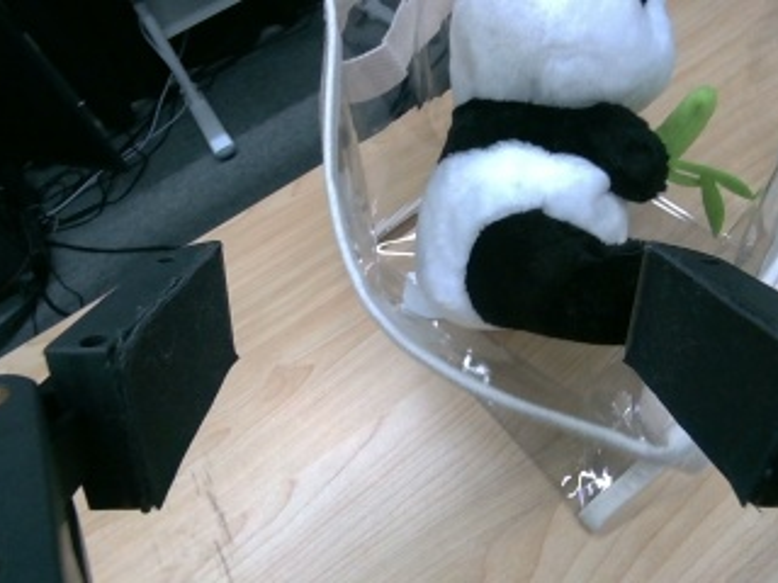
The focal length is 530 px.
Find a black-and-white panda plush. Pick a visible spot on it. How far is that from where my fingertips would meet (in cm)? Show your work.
Where the fingertips would meet: pixel (446, 322), depth ≈ 11.2 cm
Black-and-white panda plush: pixel (560, 64), depth ≈ 21.6 cm
Ahead = object depth − fingertip depth = 21.6 − 11.2 = 10.4 cm
Right of the fingertips ≈ 5.7 cm
Down from the fingertips ≈ -10.0 cm
Total distance = √(ahead² + right² + down²) = √(10.4² + 5.7² + (-10.0)²) = 15.5 cm
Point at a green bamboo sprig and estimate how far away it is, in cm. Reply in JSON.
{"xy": [684, 127], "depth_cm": 23.9}
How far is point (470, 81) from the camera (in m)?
0.252
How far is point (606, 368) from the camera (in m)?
0.306
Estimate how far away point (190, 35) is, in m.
1.844
